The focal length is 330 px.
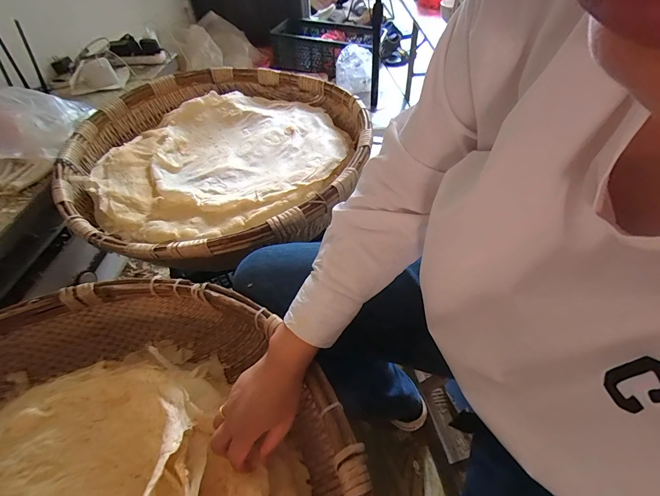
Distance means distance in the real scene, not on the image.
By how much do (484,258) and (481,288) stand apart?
0.123 ft

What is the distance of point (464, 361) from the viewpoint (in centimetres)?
30.4

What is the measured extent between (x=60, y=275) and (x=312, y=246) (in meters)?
0.698

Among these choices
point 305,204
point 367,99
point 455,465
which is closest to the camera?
point 305,204

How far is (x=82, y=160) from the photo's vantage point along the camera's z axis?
29.15 inches

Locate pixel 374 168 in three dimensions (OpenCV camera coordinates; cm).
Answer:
(4.8, -8.5, 35.1)

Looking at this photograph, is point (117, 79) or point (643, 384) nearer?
point (643, 384)

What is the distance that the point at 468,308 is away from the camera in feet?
0.980

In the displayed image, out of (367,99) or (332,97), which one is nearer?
(332,97)

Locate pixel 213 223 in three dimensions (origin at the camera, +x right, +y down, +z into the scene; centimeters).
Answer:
(-21.8, -4.7, 61.0)

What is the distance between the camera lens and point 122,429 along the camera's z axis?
0.436 metres

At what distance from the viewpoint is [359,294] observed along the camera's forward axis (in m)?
0.370

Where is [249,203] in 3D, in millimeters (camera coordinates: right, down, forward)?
(-157, -87, 634)

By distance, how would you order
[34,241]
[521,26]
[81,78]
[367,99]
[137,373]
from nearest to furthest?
[521,26] → [137,373] → [34,241] → [81,78] → [367,99]

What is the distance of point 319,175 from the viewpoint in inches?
26.92

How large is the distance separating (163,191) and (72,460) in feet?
1.472

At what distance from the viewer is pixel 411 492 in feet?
2.166

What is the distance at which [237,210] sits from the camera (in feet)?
2.039

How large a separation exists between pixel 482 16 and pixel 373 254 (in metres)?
0.220

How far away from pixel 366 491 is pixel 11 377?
0.577 metres

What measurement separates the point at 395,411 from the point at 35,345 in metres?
0.643

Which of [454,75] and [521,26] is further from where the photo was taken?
[454,75]

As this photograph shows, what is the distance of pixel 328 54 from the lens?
2.007 metres
